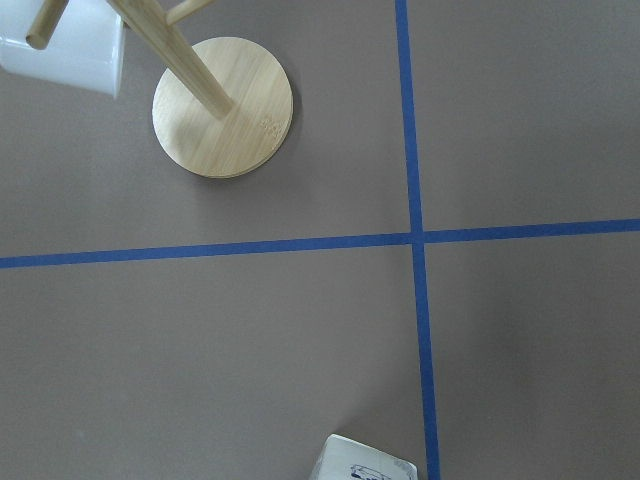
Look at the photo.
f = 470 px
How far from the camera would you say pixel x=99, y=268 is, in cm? It's about 41.8 cm away.
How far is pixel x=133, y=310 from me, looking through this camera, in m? Approximately 0.410 m.
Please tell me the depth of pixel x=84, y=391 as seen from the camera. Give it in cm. Looks like 40.8 cm.
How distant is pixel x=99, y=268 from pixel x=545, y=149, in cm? I get 39.8 cm.
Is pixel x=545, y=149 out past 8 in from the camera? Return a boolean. True
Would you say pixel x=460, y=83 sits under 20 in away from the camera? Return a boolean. True
